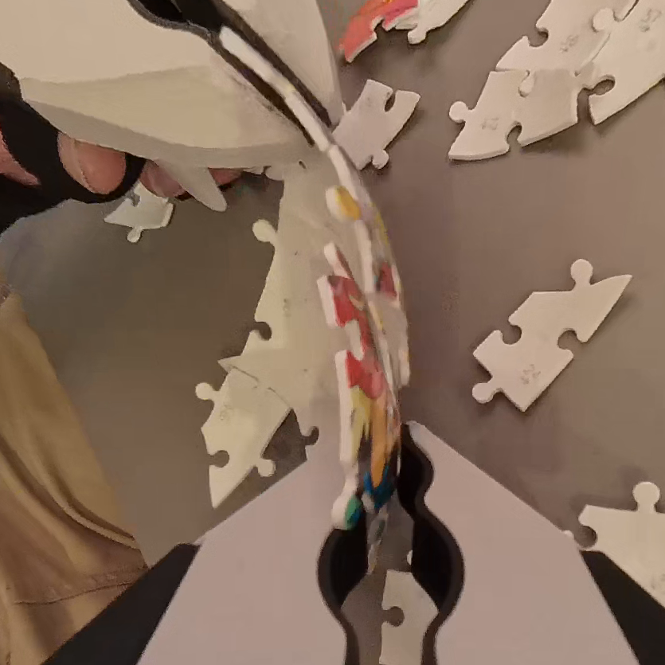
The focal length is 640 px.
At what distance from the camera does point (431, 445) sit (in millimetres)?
118

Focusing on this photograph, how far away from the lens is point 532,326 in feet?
0.57

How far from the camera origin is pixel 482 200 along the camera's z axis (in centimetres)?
19.9

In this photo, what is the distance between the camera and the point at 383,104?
0.23 metres

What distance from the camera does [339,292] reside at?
10.1 cm

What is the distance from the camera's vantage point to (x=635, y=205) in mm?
169
